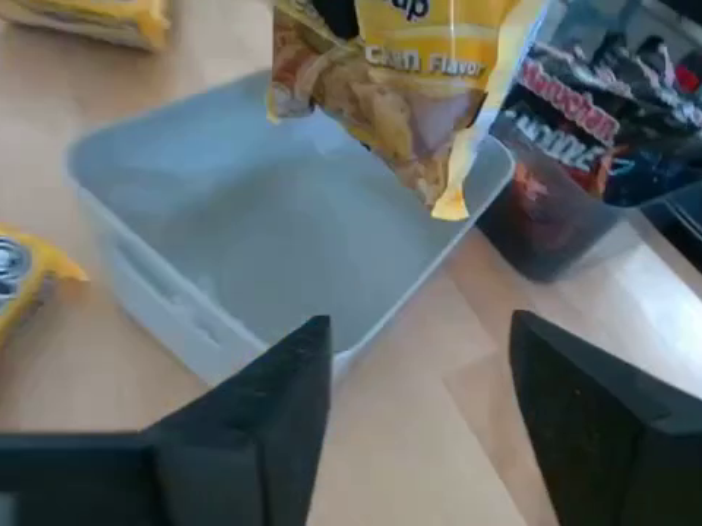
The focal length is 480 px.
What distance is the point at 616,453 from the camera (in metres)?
0.064

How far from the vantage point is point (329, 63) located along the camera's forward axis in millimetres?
209

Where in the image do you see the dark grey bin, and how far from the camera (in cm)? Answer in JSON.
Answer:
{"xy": [565, 233], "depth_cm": 29.8}

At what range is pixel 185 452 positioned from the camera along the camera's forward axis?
0.042m

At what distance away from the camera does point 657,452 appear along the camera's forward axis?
56mm

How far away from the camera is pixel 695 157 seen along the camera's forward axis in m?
0.288

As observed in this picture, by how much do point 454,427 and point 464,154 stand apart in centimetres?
13.9

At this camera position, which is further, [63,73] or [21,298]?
[63,73]

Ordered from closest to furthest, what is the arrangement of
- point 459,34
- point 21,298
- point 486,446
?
point 459,34 → point 21,298 → point 486,446

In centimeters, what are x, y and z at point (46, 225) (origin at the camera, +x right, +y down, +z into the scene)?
(-16.1, -2.0, 25.6)

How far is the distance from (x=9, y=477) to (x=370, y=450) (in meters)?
0.202

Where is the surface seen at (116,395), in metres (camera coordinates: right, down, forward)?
(-0.102, 0.058, 0.210)

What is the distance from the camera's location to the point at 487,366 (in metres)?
0.274

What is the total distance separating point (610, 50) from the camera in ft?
1.030

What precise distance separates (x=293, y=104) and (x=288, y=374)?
192mm

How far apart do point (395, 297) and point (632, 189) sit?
16.4 centimetres

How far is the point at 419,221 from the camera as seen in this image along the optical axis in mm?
325

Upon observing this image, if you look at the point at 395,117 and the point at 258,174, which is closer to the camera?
the point at 395,117
